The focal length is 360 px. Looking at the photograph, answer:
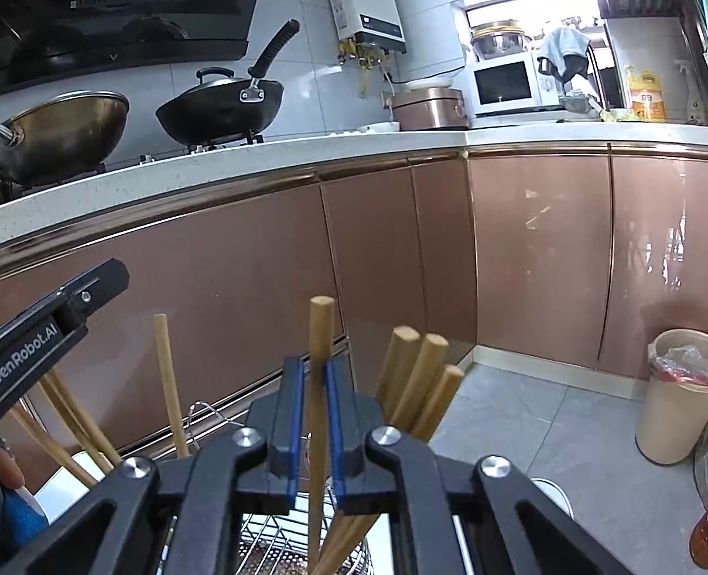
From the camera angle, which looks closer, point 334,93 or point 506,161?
point 506,161

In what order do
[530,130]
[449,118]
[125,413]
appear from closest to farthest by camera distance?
[125,413], [530,130], [449,118]

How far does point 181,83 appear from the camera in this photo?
2.890 feet

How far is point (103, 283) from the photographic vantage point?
0.146 meters

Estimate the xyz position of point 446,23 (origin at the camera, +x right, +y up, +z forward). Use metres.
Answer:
(0.473, 1.218, 1.311)

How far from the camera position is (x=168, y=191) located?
0.427 meters

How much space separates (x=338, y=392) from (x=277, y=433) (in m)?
0.022

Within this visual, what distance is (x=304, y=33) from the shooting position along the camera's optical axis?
1.174 metres

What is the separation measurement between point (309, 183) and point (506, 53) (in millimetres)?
1276

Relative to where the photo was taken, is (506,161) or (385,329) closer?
(385,329)

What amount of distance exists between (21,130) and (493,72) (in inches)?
63.71

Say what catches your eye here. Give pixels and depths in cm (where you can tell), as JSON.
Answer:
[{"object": "brass wok", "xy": [68, 134], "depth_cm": 43.1}, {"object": "white counter", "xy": [140, 181], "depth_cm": 39.1}, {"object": "black wok", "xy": [220, 110], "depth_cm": 66.2}, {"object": "round metal utensil basket", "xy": [298, 574], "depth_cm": 21.6}, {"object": "bin", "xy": [683, 392]}]

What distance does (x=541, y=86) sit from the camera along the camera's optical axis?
1128mm

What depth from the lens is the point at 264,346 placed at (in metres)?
0.582

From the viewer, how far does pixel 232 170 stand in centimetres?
48.7

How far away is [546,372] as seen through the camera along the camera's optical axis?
3.482ft

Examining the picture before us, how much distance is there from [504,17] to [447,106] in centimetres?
61.3

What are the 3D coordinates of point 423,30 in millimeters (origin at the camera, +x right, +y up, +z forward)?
(374, 1225, 1389)
